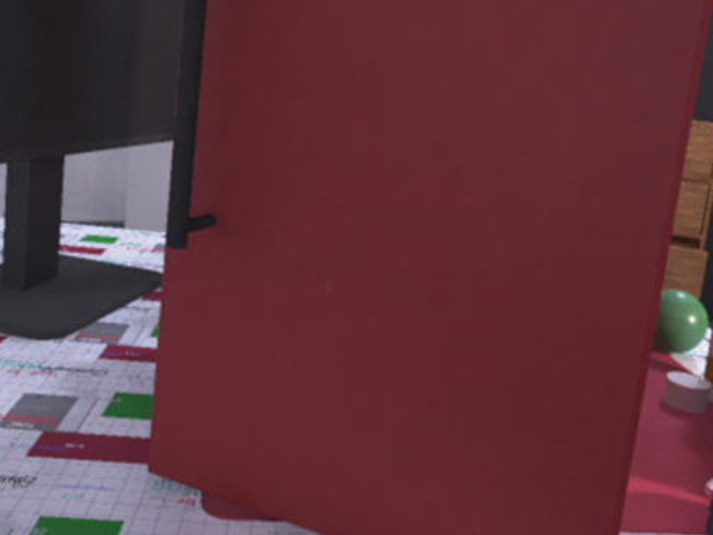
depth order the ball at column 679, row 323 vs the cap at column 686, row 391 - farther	The ball.
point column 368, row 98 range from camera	36.7 cm.
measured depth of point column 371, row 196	37.7 cm.
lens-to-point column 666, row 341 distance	77.6 cm.
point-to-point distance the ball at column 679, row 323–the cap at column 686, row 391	13.2 cm.
